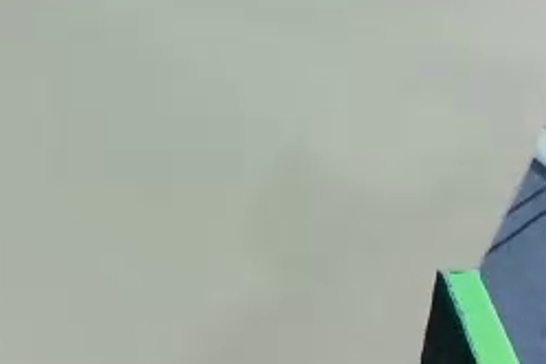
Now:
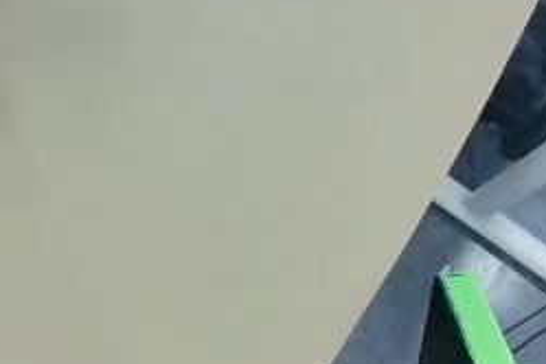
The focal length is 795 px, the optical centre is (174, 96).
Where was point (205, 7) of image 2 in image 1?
out of view
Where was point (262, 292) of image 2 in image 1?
[320, 318]
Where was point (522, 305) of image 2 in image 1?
[519, 189]
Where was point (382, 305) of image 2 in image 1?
hidden
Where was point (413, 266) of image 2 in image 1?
hidden
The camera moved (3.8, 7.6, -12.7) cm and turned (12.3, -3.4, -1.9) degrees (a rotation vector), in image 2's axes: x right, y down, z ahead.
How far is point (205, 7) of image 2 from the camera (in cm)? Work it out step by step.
Match in image 1: out of view, so can't triangulate
Depth by eye ≈ 55.8 cm
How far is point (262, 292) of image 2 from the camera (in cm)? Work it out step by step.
Match in image 1: (320, 318)
Lens distortion: too large to triangulate
Depth by eye ≈ 48.4 cm
